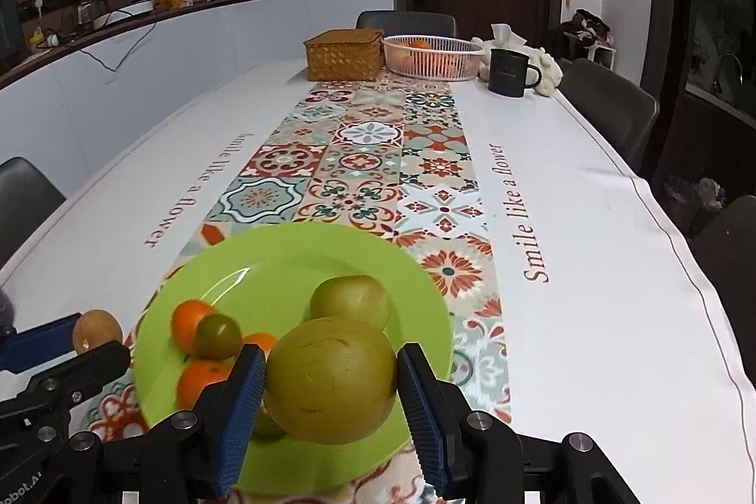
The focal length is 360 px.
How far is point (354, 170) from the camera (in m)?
0.422
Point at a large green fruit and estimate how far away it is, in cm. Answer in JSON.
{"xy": [331, 388], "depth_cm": 10.5}
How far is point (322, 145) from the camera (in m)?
0.482
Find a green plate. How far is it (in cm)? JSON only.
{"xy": [279, 263], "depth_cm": 29.5}
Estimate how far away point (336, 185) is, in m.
0.399
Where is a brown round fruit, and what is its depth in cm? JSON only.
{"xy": [95, 330], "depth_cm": 14.3}
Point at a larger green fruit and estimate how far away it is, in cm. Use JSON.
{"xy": [350, 300], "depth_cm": 21.1}
